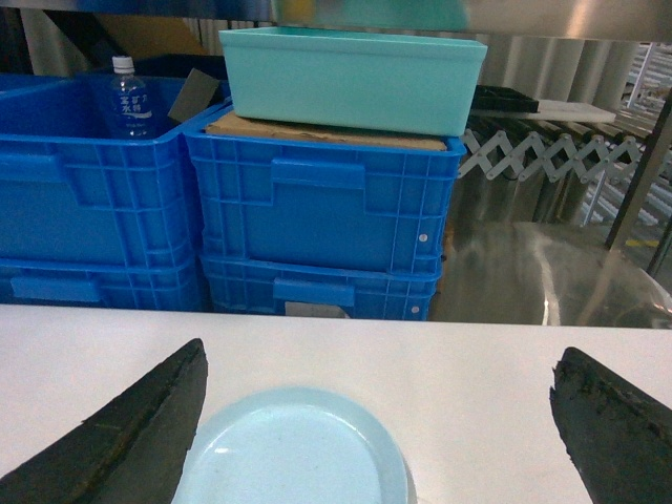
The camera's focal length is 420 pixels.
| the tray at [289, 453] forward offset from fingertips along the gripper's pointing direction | 15.1 cm. |
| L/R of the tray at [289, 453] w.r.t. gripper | Left. |
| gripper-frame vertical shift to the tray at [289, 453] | 25.2 cm down. |
